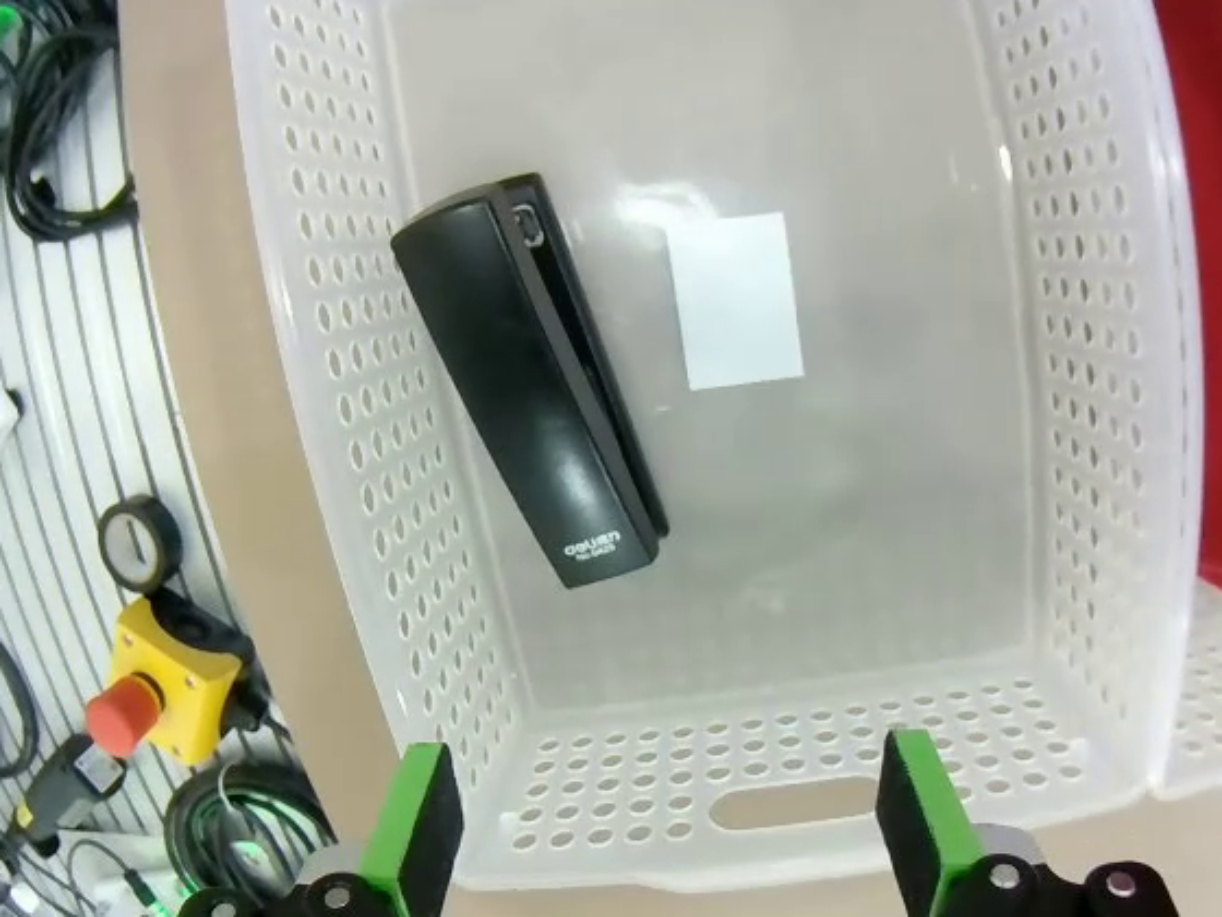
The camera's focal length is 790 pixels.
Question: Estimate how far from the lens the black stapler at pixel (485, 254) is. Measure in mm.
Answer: 177 mm

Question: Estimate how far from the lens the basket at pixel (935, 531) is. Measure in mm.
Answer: 250 mm

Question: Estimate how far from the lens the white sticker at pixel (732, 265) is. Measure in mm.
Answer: 228 mm

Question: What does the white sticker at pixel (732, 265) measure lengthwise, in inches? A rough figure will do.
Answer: 2 in

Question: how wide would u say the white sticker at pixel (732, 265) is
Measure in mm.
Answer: 34 mm

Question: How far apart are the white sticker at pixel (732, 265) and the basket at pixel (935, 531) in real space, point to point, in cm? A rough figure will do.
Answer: 11 cm

